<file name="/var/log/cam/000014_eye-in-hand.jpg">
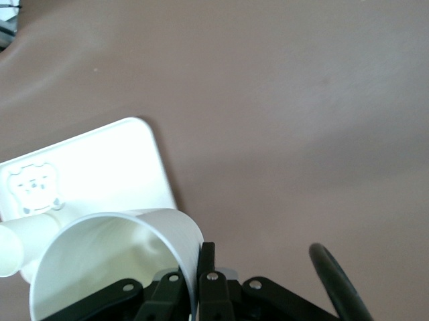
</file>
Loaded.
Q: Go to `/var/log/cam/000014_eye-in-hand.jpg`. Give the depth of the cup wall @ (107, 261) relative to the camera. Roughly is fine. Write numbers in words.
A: seventeen centimetres
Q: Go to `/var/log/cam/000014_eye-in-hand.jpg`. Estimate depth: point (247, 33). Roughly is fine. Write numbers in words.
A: thirty-five centimetres
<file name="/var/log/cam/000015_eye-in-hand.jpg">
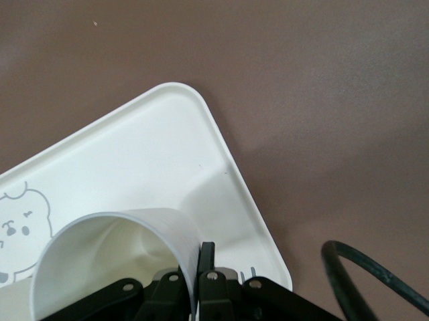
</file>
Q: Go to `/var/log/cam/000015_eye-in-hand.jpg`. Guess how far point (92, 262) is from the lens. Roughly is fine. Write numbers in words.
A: fifteen centimetres
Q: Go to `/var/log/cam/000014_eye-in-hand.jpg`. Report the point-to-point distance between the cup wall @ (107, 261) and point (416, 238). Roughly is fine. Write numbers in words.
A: thirty-eight centimetres
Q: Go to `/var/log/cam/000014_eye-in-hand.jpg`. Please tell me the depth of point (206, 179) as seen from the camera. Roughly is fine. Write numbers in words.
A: thirty-eight centimetres
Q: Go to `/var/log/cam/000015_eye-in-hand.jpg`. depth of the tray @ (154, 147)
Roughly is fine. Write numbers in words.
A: twenty-four centimetres
